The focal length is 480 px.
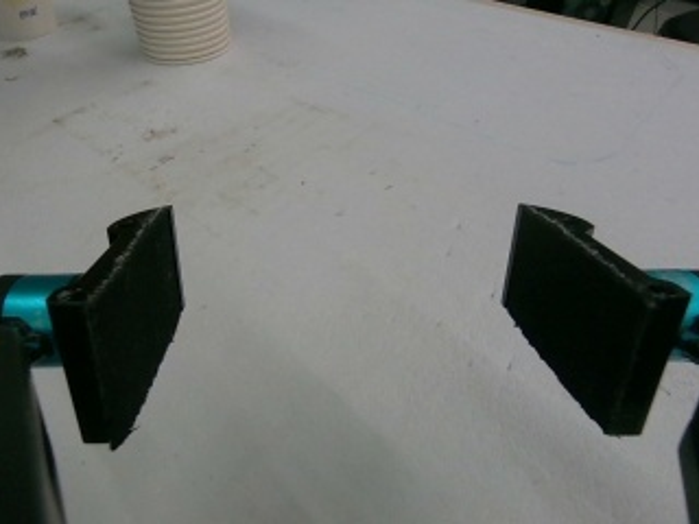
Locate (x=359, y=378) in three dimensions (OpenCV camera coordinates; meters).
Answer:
(0.003, 0.041, 0.169)

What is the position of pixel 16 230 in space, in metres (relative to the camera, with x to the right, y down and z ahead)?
(-0.165, -0.016, 0.219)

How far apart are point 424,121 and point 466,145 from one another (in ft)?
0.110

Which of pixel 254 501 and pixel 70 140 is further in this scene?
pixel 70 140

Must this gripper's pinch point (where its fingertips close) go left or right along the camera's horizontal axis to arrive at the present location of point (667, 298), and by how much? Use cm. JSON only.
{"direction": "right", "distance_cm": 4.9}

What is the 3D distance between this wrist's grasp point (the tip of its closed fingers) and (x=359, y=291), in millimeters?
85

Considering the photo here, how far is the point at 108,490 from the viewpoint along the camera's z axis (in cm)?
13.9

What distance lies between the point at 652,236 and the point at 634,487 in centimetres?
12.1

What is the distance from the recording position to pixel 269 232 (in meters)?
0.222

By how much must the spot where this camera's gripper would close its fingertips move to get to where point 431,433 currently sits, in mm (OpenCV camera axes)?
(28, 49, 44)

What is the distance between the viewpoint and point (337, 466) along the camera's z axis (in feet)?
0.484

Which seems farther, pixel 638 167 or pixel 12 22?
pixel 12 22

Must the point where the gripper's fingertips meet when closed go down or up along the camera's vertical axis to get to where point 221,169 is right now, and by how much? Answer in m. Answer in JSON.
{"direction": "up", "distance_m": 0.058}

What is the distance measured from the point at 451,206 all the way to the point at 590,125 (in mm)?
119

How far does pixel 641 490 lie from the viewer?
147 mm

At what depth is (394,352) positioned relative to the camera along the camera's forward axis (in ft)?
0.582

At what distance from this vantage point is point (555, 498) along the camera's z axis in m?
0.144

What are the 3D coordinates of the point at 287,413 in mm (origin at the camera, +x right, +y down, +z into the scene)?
(-21, 51, 159)

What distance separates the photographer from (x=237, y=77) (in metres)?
0.337

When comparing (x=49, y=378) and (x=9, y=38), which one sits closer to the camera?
(x=49, y=378)

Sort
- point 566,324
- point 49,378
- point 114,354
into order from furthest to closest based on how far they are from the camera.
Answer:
point 49,378
point 566,324
point 114,354

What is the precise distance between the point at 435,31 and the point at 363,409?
34.0 centimetres

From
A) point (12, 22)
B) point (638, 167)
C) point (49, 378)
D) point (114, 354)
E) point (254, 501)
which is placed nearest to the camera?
point (114, 354)

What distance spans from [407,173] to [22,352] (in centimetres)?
21.5

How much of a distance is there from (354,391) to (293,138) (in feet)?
0.549

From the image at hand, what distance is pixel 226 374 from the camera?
168mm

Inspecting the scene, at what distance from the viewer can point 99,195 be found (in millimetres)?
239
